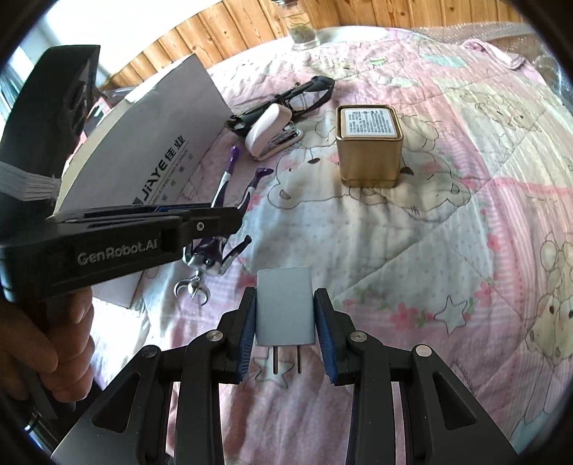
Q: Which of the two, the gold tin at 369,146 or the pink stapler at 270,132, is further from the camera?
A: pink stapler
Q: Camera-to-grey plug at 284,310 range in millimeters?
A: 100
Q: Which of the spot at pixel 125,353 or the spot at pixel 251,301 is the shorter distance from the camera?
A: spot at pixel 251,301
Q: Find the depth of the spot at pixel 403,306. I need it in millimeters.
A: 113
